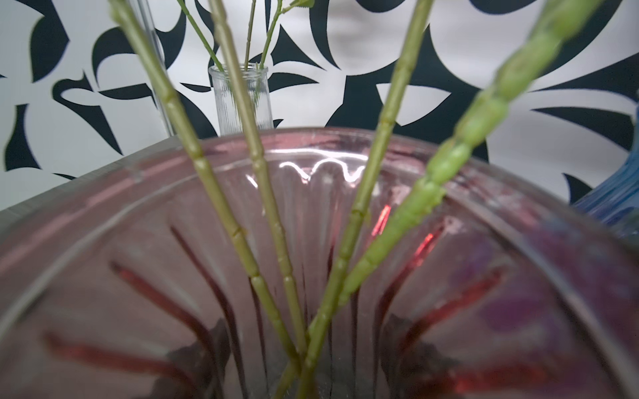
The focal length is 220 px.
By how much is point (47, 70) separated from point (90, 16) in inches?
5.40

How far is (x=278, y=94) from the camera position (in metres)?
0.467

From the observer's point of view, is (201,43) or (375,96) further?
(201,43)

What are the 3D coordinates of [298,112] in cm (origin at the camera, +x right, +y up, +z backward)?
(-1.9, 17.2, -46.8)

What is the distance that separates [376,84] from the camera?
0.385m

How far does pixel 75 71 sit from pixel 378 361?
0.694 meters

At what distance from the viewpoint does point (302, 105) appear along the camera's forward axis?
45.8cm

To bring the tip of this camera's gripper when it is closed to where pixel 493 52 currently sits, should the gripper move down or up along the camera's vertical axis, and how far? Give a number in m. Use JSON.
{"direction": "up", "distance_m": 0.242}

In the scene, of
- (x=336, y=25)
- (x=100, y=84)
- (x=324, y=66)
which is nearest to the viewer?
(x=336, y=25)

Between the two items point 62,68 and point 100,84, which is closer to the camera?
point 62,68

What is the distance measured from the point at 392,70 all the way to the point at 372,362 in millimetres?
382

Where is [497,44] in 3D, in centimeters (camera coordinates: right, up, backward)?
(25.8, 19.8, -30.1)

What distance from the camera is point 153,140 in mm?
624

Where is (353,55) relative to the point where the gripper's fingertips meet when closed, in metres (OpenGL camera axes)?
(0.079, 0.282, -0.284)

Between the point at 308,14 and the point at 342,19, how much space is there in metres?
0.061

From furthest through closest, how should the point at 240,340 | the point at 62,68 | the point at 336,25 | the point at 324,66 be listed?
the point at 62,68 → the point at 324,66 → the point at 336,25 → the point at 240,340

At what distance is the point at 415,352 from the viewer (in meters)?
0.108

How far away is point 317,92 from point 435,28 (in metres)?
0.202

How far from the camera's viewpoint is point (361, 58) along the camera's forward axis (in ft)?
1.230

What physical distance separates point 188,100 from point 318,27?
400mm

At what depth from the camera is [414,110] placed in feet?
1.242

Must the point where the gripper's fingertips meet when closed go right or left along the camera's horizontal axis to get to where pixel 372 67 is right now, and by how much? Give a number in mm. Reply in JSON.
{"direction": "right", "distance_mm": 111}

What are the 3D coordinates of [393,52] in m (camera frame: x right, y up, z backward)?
(0.137, 0.220, -0.352)

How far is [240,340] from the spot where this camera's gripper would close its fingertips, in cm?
10.6

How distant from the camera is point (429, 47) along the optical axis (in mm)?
332

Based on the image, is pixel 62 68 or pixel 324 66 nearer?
pixel 324 66

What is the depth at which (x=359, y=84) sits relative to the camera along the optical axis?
39.5 cm
